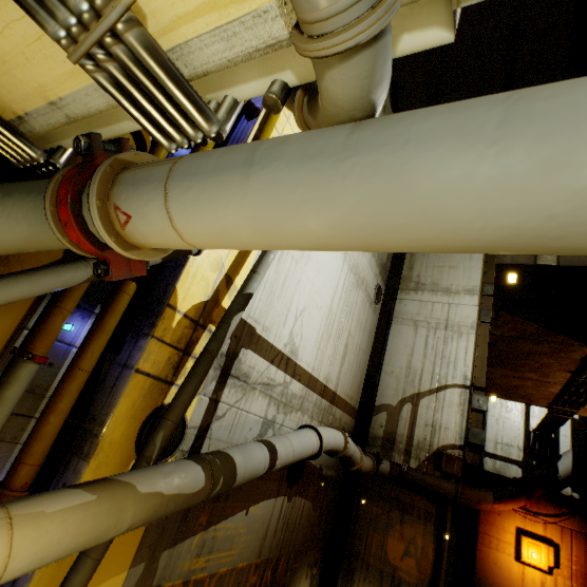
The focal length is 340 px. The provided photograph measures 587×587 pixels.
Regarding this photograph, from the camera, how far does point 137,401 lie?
14.3 ft

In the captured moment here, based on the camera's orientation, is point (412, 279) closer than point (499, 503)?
No

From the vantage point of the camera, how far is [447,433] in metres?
10.9

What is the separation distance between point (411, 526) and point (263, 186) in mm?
11981

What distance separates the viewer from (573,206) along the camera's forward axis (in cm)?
87

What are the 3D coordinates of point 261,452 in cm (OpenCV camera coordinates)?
(-47, 227, 487)

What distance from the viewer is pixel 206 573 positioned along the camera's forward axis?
19.0 ft

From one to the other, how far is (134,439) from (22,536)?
2.09 meters

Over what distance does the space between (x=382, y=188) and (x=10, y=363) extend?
12.8ft

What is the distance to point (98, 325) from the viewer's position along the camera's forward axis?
3.91 metres

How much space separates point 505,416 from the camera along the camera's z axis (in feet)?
34.3

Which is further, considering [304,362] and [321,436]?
[304,362]

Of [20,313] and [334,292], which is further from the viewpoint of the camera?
[334,292]

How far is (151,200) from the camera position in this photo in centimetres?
165

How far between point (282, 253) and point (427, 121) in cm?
605

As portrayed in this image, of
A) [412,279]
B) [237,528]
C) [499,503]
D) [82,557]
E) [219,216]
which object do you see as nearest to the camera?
[219,216]

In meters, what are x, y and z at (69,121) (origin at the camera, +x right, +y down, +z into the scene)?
(-1.39, -1.06, 2.04)

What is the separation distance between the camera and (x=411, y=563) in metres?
9.75

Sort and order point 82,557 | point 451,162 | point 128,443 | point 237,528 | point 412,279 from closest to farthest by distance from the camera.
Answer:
1. point 451,162
2. point 82,557
3. point 128,443
4. point 237,528
5. point 412,279

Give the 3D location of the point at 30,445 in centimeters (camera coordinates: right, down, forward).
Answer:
(-270, 155, 342)

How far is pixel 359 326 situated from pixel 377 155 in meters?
10.8

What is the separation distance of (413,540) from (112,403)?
998 cm

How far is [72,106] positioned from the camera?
1.90m
